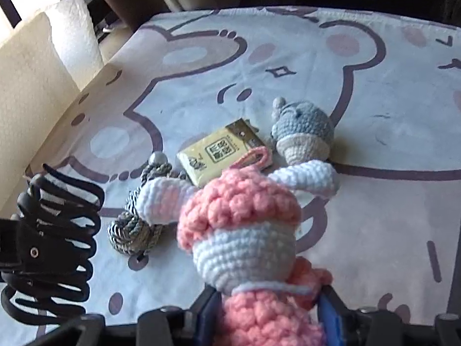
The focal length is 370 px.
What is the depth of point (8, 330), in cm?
28.9
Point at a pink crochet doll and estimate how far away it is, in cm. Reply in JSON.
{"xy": [238, 225], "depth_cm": 13.1}
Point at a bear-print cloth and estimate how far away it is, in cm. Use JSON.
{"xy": [416, 98], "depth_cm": 37.2}
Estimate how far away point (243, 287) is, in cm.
12.3
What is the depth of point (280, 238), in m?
0.132
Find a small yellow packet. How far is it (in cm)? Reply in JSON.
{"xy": [216, 152], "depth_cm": 32.9}
